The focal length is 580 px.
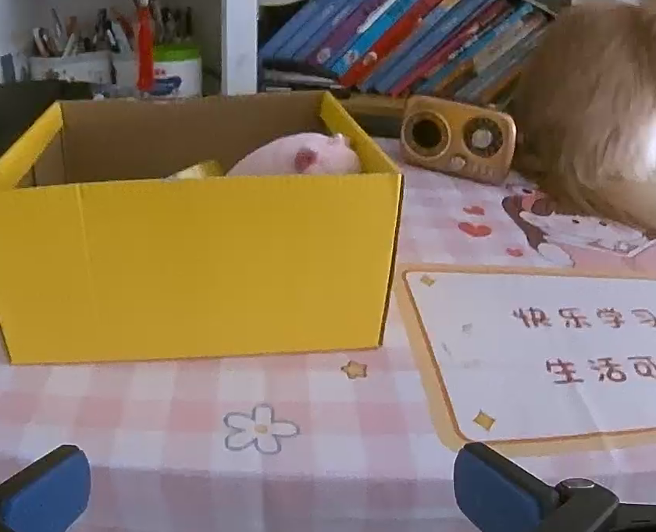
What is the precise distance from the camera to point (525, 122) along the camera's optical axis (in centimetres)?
70.5

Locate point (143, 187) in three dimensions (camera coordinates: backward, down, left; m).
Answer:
(-0.282, -0.040, 0.092)

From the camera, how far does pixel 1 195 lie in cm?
26.7

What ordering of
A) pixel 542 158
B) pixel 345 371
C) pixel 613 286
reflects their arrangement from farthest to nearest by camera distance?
1. pixel 542 158
2. pixel 613 286
3. pixel 345 371

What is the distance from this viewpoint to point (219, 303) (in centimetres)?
32.4

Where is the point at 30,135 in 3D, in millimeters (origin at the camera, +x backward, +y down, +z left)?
(-362, -95, 204)

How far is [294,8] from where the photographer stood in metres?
0.791

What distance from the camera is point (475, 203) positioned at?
59.4 centimetres

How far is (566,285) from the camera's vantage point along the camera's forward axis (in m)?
0.459

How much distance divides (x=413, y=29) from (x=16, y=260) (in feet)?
2.240

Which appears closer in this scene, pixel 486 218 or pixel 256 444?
pixel 256 444

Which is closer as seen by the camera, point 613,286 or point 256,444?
point 256,444

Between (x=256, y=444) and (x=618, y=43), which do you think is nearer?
(x=256, y=444)

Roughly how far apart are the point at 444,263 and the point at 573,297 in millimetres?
111

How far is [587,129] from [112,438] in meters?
0.586

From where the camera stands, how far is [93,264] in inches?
11.67

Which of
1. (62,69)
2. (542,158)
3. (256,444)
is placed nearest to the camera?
(256,444)

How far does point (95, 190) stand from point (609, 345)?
0.353 metres

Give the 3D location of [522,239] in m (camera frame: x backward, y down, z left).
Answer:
(-0.532, -0.027, -0.185)

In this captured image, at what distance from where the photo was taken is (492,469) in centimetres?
11.5

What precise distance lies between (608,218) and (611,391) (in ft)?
1.053

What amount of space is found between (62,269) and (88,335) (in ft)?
0.149

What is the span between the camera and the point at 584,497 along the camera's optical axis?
8.7 centimetres
